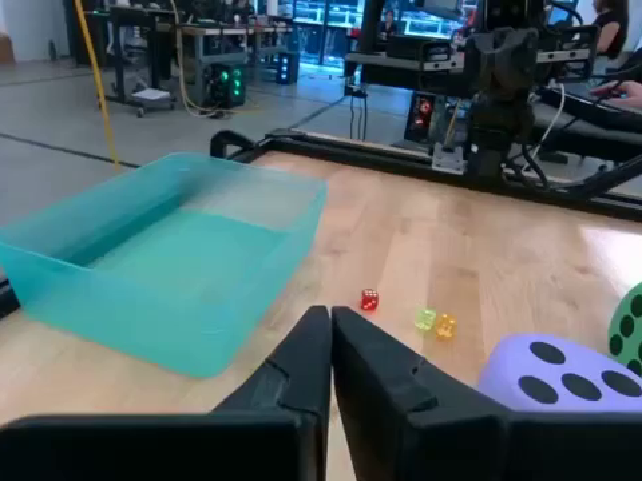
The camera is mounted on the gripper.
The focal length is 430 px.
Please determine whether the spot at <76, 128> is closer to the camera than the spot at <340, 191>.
no
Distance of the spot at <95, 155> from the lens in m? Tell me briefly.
Roughly 2.92 metres.
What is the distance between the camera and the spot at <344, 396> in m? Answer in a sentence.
The camera is 0.09 metres from the spot at <344, 396>.
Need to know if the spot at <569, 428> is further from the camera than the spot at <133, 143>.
no
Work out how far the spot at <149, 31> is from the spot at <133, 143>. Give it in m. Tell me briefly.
Straight line: 1.59 metres.
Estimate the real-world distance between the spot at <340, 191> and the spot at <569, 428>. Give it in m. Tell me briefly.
Around 0.59 metres, point to point.
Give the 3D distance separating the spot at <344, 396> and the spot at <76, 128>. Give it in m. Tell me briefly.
roughly 3.99 metres
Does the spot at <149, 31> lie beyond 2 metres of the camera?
yes
